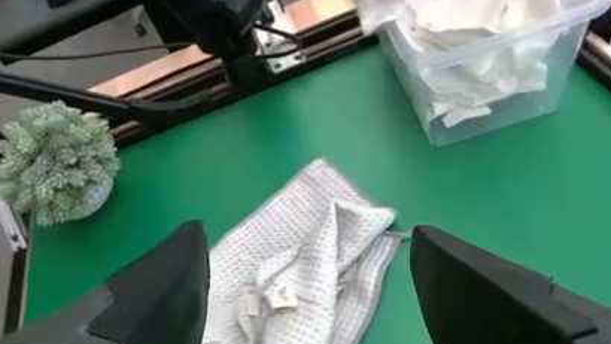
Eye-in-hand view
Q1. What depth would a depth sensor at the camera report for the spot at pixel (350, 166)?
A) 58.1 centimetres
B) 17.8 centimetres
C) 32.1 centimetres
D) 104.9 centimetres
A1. A

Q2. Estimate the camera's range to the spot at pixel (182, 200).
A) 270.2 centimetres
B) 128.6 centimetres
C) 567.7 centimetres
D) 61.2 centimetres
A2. D

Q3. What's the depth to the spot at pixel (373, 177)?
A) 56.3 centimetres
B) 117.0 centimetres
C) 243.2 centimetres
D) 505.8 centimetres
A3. A

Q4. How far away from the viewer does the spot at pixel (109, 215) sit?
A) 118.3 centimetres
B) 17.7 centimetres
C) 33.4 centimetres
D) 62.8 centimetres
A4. D

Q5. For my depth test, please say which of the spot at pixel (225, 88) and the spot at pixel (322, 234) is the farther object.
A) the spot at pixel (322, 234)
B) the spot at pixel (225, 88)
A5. B

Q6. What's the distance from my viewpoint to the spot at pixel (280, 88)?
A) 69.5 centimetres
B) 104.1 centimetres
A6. A

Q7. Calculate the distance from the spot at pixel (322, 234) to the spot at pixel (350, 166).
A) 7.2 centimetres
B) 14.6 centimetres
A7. B

